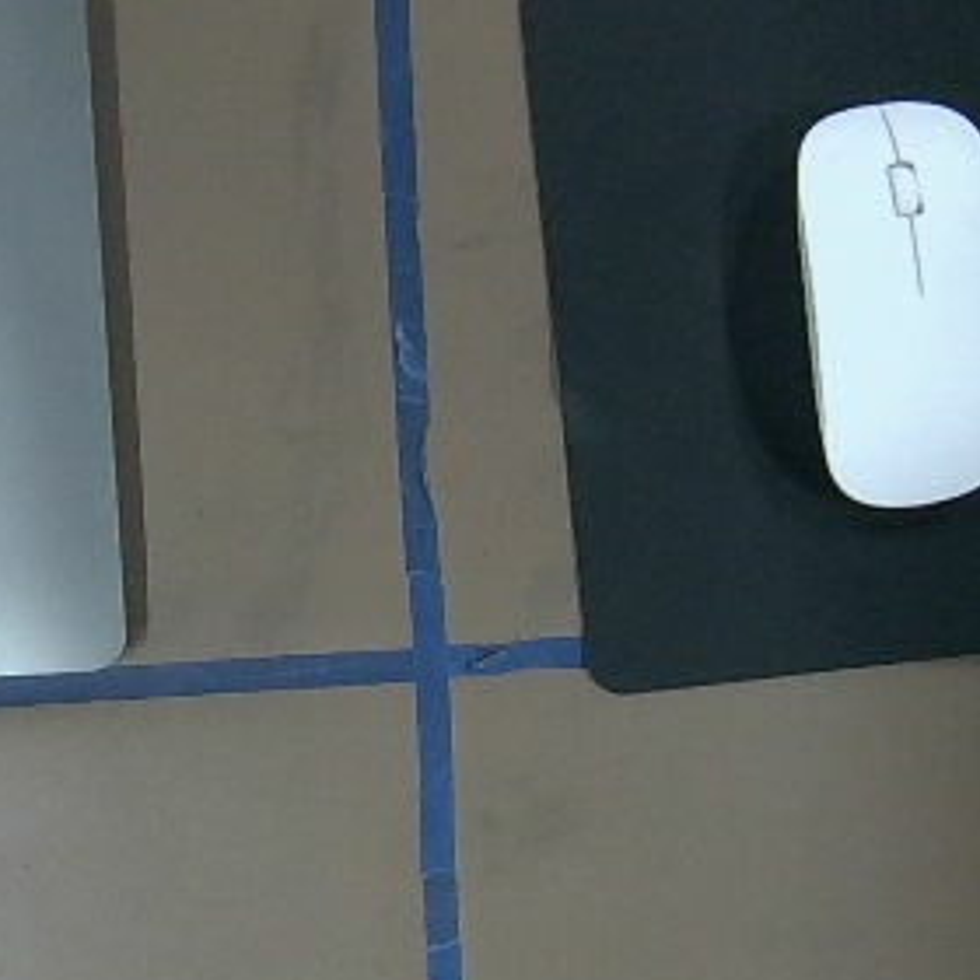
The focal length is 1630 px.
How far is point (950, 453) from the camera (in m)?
0.449
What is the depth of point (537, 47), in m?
0.454
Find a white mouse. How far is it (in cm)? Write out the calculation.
Pixel: (901, 208)
Endpoints: (892, 102), (932, 502)
Apparent size = √((932 − 892)² + (502 − 102)²) = 402 px
Actual size ≈ 11.0 cm
Distance from the camera = focal length × actual size ÷ apparent size = 1630 × 11.0 ÷ 402 = 44.6 cm
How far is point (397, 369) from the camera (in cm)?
46.1
